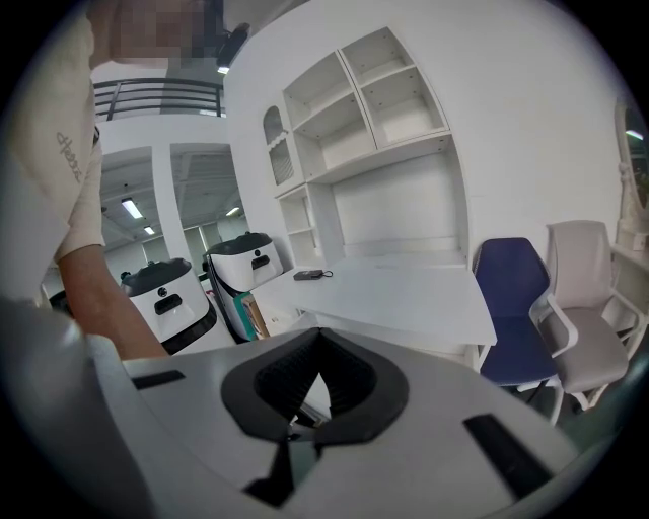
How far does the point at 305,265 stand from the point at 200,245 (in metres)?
6.500

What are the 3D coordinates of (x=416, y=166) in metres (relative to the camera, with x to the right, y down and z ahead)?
(0.476, -0.447, 0.645)

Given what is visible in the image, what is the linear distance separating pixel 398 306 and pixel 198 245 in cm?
716.2

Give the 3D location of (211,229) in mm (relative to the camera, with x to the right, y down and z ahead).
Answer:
(-4582, -1037, 5499)

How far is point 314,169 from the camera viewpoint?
0.850 m

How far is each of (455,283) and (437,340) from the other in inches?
10.54

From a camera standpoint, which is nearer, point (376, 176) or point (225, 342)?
point (376, 176)

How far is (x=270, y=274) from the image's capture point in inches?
49.11

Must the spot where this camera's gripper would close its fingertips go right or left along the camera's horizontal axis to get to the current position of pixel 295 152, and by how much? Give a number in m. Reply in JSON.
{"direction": "left", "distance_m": 0.141}

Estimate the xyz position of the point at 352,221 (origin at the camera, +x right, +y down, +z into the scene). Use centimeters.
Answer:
(19.5, -21.7, 97.5)

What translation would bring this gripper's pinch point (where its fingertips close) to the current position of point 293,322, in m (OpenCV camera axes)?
(-0.115, 0.236, 0.505)

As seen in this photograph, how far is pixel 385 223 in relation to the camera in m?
0.845

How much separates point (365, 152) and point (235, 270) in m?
1.165

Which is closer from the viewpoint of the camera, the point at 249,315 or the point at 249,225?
the point at 249,315

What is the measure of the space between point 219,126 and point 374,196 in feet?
7.511

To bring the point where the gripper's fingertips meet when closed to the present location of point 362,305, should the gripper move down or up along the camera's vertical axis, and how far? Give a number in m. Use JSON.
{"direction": "down", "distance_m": 0.112}

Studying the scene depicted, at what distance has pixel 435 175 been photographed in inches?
23.83

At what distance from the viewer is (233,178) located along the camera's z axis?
3049mm

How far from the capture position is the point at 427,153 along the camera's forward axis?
56.7cm

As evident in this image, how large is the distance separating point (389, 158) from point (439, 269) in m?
0.543

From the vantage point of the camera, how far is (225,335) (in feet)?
3.051

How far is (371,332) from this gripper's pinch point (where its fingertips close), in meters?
0.350

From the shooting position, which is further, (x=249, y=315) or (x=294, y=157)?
(x=249, y=315)

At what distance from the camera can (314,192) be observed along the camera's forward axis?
84.0cm

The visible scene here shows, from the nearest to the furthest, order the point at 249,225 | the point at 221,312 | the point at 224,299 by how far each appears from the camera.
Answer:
1. the point at 224,299
2. the point at 221,312
3. the point at 249,225

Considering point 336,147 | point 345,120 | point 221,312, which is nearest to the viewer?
point 345,120

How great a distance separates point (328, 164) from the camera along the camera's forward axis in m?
0.929
